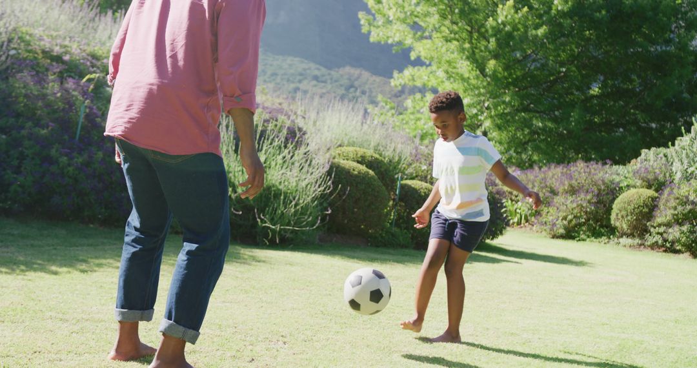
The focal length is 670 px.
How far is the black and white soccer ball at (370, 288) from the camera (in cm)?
417.6
